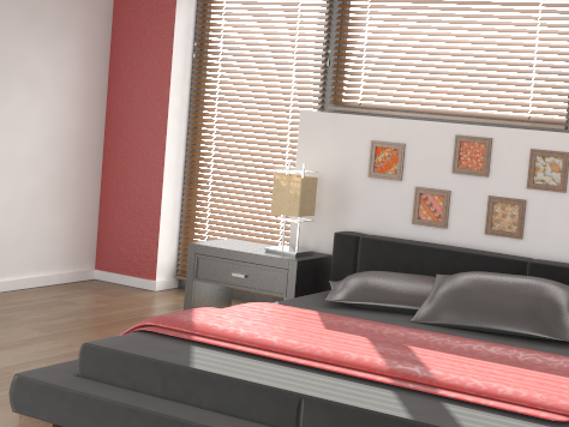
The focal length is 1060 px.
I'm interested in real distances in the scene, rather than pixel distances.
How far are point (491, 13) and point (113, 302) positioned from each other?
8.83 ft

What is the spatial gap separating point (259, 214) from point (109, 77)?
135 centimetres

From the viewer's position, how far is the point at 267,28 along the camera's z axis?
6387 mm

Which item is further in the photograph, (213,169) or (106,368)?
(213,169)

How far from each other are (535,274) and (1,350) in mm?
2527

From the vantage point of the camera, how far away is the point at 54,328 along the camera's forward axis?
5426 millimetres

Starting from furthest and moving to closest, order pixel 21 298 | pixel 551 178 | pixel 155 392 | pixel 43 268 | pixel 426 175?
1. pixel 43 268
2. pixel 21 298
3. pixel 426 175
4. pixel 551 178
5. pixel 155 392

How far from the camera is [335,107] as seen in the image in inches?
242

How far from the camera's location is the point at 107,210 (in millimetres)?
6872

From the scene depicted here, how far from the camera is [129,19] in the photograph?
22.0 feet

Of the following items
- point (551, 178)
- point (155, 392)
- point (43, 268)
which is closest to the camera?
point (155, 392)

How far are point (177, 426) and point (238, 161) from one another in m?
3.29

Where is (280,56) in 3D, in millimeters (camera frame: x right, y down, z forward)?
(-24, -938, 6361)

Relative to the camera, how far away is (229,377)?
3.51 m

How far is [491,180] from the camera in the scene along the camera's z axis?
5407mm

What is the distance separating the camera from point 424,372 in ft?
11.7

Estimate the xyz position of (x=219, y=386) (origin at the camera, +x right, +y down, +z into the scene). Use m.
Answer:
(-0.21, 0.57, 3.52)

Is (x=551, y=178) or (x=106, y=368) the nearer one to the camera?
(x=106, y=368)

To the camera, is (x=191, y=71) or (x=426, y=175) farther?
(x=191, y=71)

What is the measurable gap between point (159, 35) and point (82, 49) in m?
0.48

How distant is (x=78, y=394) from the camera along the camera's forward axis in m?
3.65

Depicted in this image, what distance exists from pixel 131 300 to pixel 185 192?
0.83 metres

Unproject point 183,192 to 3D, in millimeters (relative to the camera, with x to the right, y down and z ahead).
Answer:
(-640, -134, 6757)
